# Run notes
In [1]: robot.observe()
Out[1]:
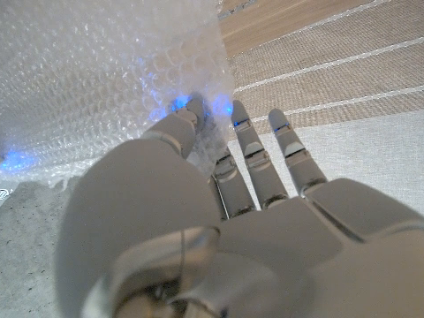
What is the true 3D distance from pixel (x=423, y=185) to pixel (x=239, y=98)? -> I'd say 61.6 cm.
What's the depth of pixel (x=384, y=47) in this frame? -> Its depth is about 50.5 cm.
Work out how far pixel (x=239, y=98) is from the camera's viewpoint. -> 70.8 cm from the camera.
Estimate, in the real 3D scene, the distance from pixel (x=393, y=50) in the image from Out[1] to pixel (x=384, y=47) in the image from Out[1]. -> Best guess: 2.3 cm.
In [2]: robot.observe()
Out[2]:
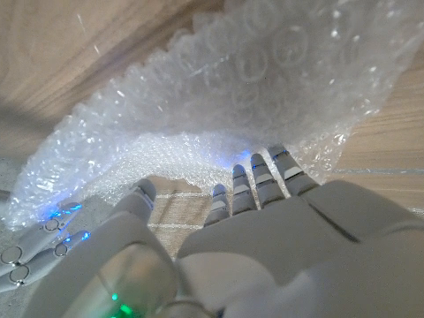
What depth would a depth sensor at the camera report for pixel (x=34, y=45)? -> Approximately 9.8 cm.
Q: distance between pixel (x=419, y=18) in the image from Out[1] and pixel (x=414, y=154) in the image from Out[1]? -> Approximately 32.5 cm.
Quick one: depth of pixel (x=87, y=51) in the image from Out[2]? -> I'd estimate 9.5 cm.
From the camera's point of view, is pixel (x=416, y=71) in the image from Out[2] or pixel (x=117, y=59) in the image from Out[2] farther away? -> Pixel (x=117, y=59) in the image from Out[2] is farther.
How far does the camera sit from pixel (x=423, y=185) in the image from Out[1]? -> The depth is 54.2 cm.
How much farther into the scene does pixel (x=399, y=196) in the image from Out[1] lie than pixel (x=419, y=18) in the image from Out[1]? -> About 11.1 cm further away.
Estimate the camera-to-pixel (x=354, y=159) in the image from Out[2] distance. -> Maybe 14.0 cm.
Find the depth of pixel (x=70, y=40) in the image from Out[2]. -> About 9.1 cm from the camera.
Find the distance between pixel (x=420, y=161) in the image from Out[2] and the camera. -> Its depth is about 12.5 cm.
